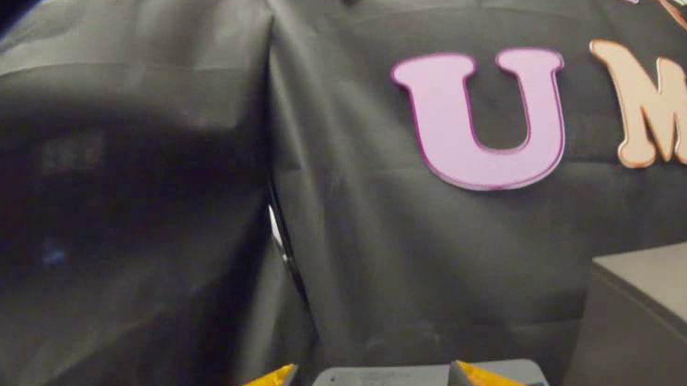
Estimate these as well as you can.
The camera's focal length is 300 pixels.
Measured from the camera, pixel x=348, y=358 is 48 centimeters away.
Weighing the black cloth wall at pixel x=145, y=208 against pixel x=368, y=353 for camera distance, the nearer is the black cloth wall at pixel x=145, y=208.
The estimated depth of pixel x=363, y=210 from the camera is 47 centimeters.
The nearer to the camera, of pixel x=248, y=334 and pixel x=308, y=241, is pixel x=248, y=334.
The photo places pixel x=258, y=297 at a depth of 43 centimeters.
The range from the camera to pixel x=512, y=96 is 40 centimeters.
